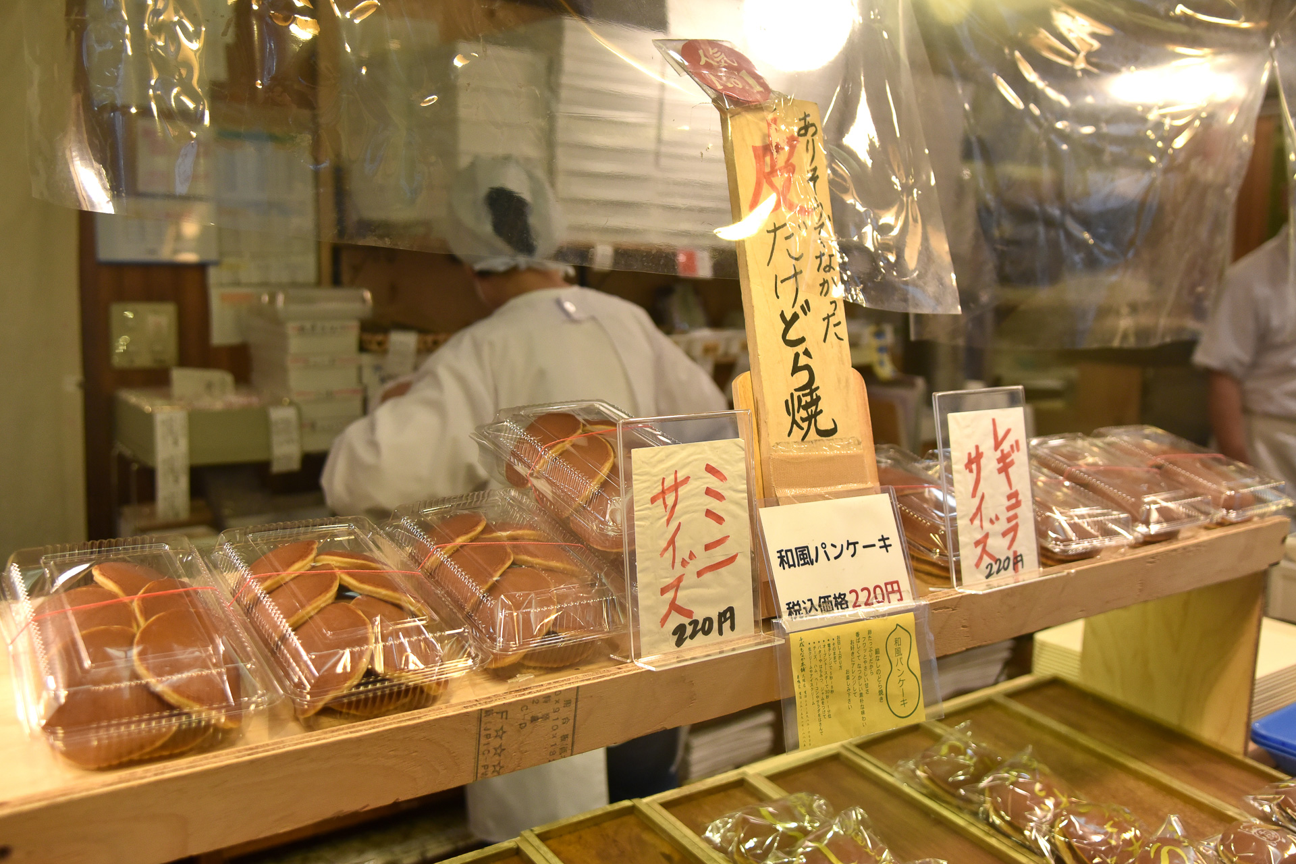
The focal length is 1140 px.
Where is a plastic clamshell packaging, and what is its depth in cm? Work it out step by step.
Position in the image: (343, 618)
Edge pixels: (225, 532), (445, 688)
Size in pixels = √((445 − 225)² + (688 − 532)²) = 270 px
Real size ≈ 18.5 cm
Distance = focal length × real size ÷ size in pixels = 1140 × 18.5 ÷ 270 = 78.1 cm
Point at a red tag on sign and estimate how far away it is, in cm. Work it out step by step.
Position in the image: (723, 70)
Edge pixels: (682, 46), (769, 97)
Size in pixels = √((769 − 682)² + (97 − 46)²) = 101 px
Real size ≈ 8.1 cm
Distance = focal length × real size ÷ size in pixels = 1140 × 8.1 ÷ 101 = 91.4 cm
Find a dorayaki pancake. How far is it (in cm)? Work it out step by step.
Position in the image: (104, 701)
Edge pixels: (86, 630), (119, 763)
Size in pixels = √((119 − 86)² + (763 − 630)²) = 137 px
Real size ≈ 8.2 cm
Distance = focal length × real size ÷ size in pixels = 1140 × 8.2 ÷ 137 = 68.2 cm
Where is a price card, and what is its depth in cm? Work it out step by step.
Position in the image: (692, 544)
Edge pixels: (690, 648), (692, 443)
Size in pixels = √((692 − 690)² + (648 − 443)²) = 205 px
Real size ≈ 14.9 cm
Distance = focal length × real size ÷ size in pixels = 1140 × 14.9 ÷ 205 = 82.9 cm
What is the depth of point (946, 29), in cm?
134.4
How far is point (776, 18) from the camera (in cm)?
104.9
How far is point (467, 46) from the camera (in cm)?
96.1
